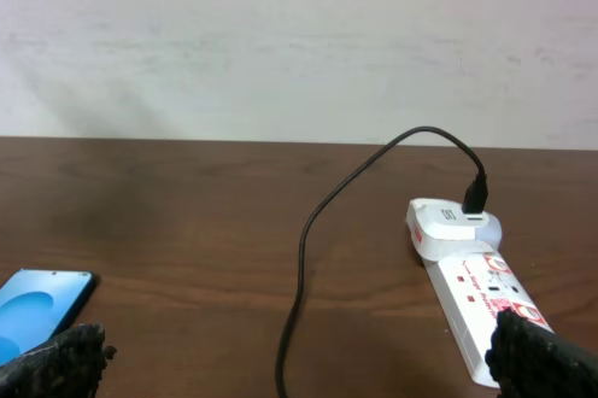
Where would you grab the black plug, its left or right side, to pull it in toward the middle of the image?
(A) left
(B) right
(A)
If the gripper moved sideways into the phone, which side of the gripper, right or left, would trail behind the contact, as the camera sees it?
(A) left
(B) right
(B)
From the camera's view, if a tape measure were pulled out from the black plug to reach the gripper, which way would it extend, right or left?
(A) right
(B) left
(B)
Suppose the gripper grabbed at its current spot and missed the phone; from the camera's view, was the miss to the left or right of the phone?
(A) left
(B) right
(B)
